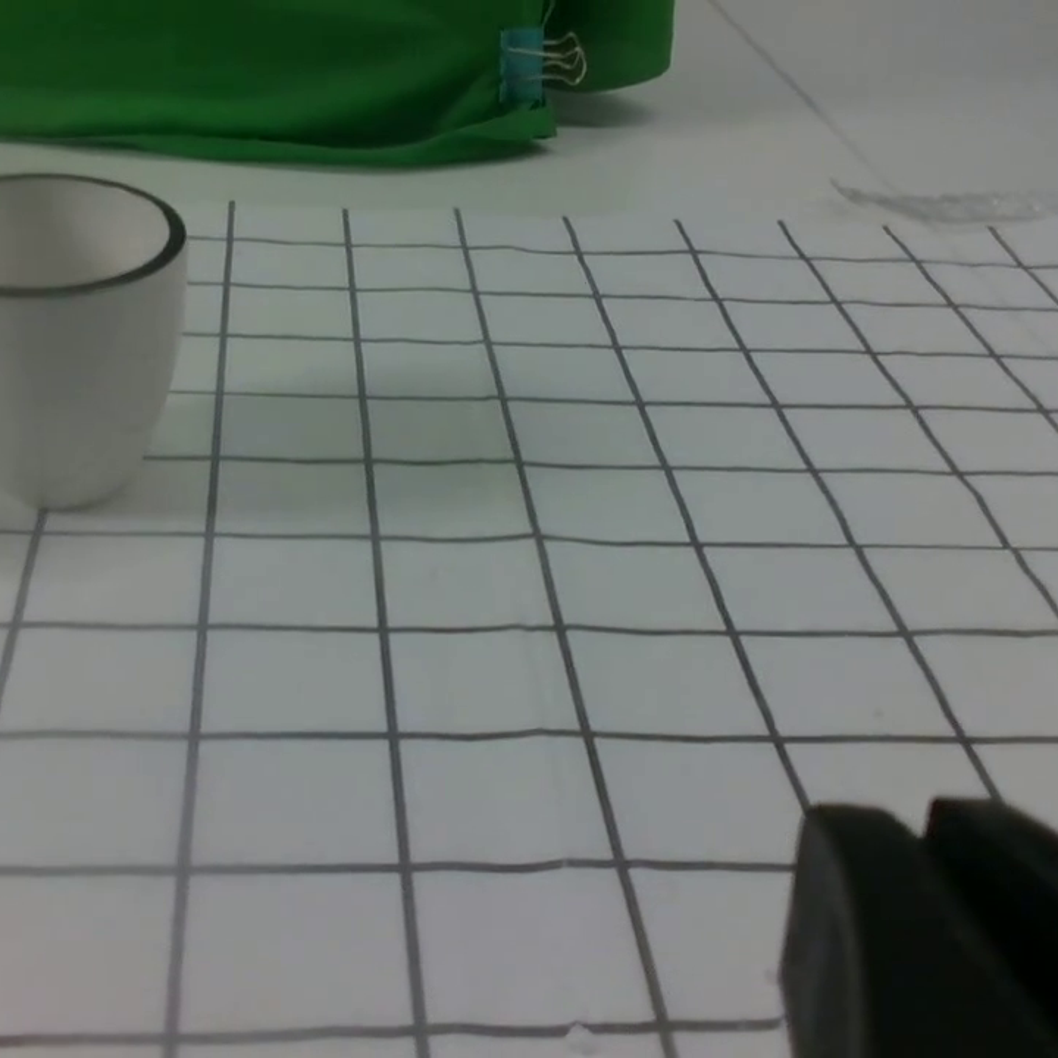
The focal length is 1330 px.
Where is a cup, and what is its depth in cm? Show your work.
Pixel: (36, 254)
Opposite edges: (34, 174), (34, 506)
Size in pixels = 506 - 174 = 332 px
Actual size ~ 9.4 cm
Depth = focal length * actual size / size in pixels = 1330 * 9.4 / 332 = 37.7 cm
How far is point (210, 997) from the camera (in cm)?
26.3
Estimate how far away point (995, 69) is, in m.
0.800
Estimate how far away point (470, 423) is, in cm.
44.1
